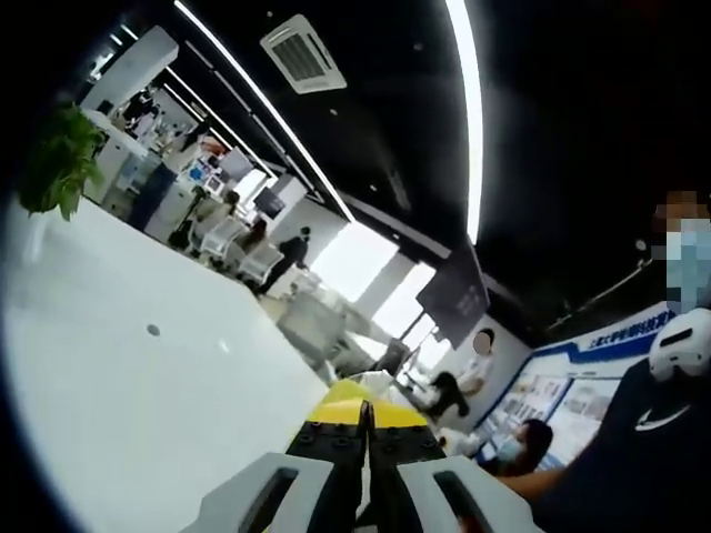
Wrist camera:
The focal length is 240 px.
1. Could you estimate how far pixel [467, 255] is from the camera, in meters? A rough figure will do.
0.94 meters
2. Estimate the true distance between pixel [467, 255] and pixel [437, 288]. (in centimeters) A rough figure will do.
21 centimeters
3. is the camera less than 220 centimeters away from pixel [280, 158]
No
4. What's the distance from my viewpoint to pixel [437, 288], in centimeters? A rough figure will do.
92 centimeters
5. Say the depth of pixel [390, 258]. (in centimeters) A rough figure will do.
552 centimeters
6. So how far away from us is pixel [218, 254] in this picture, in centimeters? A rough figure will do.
254 centimeters
